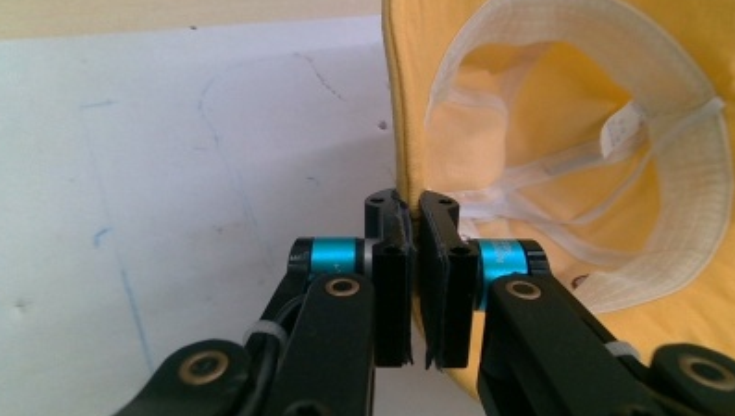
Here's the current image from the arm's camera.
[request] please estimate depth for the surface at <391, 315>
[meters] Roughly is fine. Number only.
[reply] 0.08
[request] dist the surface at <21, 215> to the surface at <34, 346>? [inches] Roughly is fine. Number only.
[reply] 2
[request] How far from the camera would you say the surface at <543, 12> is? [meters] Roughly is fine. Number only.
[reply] 0.18
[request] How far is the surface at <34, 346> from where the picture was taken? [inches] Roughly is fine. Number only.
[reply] 6
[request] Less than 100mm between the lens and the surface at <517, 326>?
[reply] Yes.
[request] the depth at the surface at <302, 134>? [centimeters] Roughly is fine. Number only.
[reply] 22
